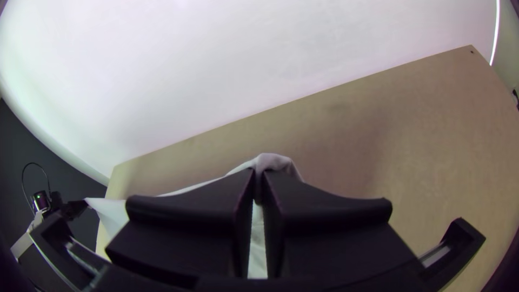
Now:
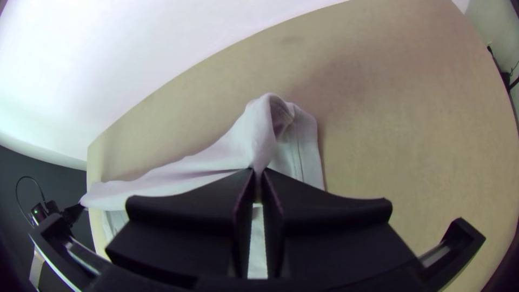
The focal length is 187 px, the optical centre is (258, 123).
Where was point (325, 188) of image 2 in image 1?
hidden
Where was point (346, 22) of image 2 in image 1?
[388, 91]
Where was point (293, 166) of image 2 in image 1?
hidden
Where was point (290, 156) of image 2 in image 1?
hidden
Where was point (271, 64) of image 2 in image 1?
[317, 128]
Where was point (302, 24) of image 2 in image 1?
[348, 91]
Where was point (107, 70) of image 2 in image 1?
[153, 101]
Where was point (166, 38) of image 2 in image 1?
[218, 86]
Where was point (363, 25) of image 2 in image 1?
[402, 94]
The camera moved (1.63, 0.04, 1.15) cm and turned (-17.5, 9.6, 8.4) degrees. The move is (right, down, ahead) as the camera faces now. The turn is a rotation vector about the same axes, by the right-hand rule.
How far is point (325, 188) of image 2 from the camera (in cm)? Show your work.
Same point in image 1: hidden, so can't triangulate
Estimated depth ≈ 16.5 cm
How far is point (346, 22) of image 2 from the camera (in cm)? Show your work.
Same point in image 1: (388, 91)
Lens distortion: too large to triangulate
Estimated depth ≈ 19.6 cm
